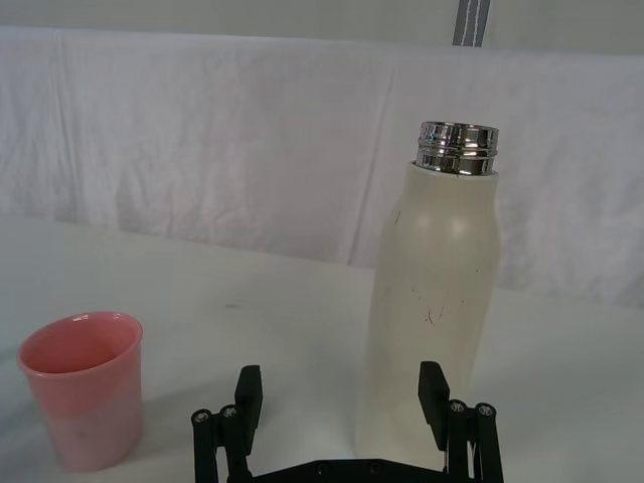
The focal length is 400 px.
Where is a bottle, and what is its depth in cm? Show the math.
Position in the image: (437, 264)
Edge pixels: (374, 284), (488, 301)
Apparent span = √((488 - 374)² + (301 - 284)²) = 115 px
Actual span ≈ 6.2 cm
Depth = focal length × actual span / apparent span = 400 × 6.2 / 115 = 21.6 cm
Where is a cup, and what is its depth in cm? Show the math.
Position in the image: (78, 362)
Edge pixels: (67, 317), (127, 454)
Apparent span = √((127 - 67)² + (454 - 317)²) = 150 px
Actual span ≈ 10.0 cm
Depth = focal length × actual span / apparent span = 400 × 10.0 / 150 = 26.7 cm
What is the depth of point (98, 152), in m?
0.684
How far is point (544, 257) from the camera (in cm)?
58.7
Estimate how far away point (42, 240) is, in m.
0.599
